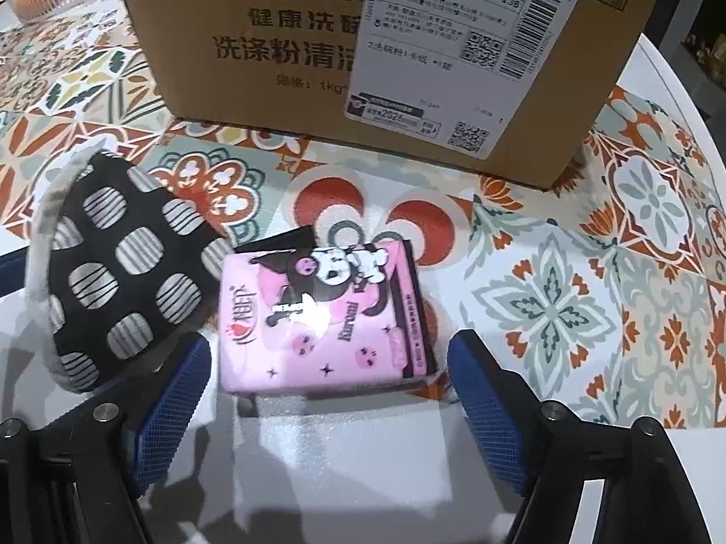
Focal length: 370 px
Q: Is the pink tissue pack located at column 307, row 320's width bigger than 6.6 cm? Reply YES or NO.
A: NO.
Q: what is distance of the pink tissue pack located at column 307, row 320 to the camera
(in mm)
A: About 118 mm.
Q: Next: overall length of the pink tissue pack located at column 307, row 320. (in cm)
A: It measures roughly 6.8 cm.
